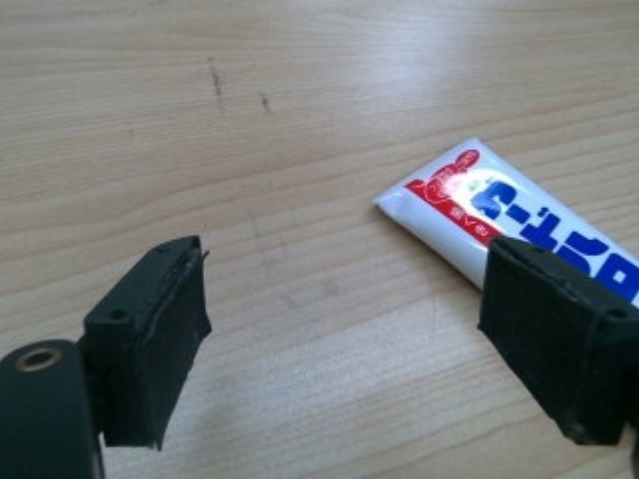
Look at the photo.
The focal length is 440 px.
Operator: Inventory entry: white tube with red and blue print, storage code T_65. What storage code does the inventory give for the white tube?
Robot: T_65
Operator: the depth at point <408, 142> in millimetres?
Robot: 207
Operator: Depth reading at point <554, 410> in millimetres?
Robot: 78
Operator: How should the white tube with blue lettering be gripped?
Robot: Gently, without squeezing hard
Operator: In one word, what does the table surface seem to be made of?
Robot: Wood
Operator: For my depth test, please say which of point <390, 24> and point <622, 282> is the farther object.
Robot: point <390, 24>
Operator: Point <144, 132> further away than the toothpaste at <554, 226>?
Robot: Yes
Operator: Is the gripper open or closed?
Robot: The gripper is open.
